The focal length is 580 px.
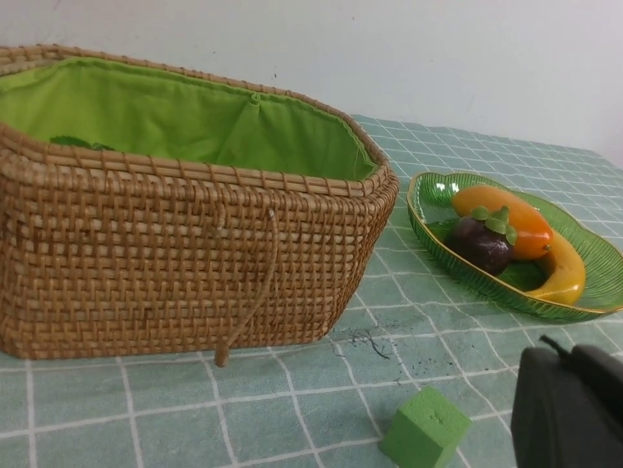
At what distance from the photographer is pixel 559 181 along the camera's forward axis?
863 mm

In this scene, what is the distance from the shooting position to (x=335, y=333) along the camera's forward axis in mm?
418

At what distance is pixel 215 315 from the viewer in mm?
352

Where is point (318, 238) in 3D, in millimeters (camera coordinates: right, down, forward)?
(4, 2, 345)

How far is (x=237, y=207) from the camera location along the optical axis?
316 mm

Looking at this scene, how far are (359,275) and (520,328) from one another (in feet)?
0.584

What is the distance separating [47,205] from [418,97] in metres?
0.672

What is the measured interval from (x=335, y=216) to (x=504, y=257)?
242 mm

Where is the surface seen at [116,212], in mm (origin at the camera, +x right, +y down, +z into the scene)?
(-96, -11, 294)

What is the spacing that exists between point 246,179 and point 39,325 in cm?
13.3

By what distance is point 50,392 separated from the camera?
0.322 meters

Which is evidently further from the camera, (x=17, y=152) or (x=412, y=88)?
(x=412, y=88)

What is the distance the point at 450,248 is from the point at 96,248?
13.18 inches

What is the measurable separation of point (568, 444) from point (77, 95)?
38.8cm

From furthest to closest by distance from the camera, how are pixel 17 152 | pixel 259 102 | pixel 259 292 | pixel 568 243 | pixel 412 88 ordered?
pixel 412 88, pixel 568 243, pixel 259 102, pixel 259 292, pixel 17 152

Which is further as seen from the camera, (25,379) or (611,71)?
(611,71)

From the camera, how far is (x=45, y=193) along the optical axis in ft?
0.917

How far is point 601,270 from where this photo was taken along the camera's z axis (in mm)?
589

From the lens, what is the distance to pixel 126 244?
0.998 ft

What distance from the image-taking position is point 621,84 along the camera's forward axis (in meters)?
0.992

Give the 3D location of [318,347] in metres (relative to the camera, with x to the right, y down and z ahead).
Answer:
(0.005, 0.077, 0.399)

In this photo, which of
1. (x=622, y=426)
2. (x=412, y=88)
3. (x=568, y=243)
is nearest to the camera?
(x=622, y=426)

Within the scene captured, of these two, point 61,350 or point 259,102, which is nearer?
point 61,350
